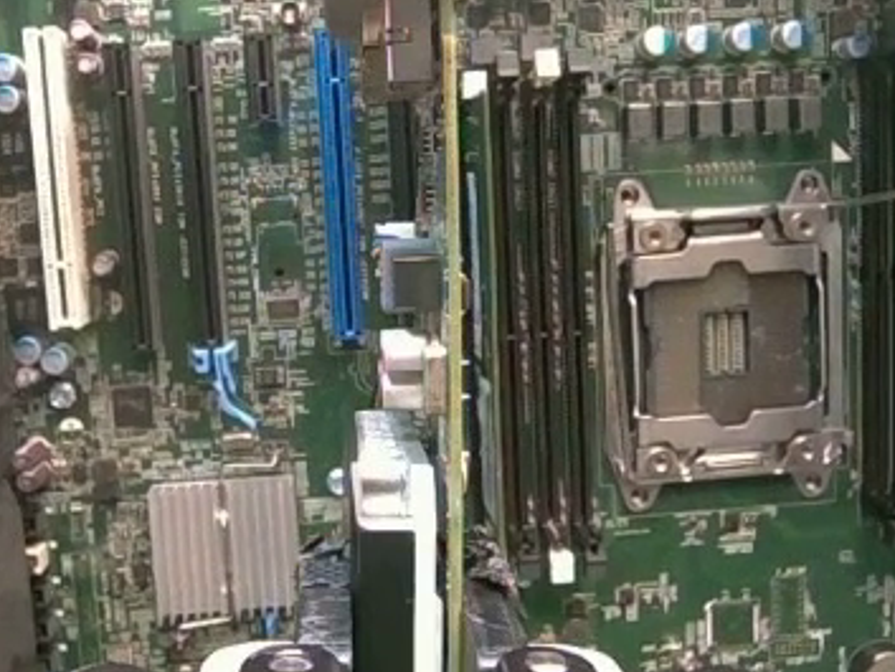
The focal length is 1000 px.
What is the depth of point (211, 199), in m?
0.298
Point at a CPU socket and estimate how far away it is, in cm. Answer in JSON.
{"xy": [723, 300], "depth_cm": 30.5}
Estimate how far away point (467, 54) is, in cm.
29.7
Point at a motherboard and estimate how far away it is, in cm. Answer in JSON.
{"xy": [736, 396], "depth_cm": 30.8}
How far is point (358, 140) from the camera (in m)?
0.297
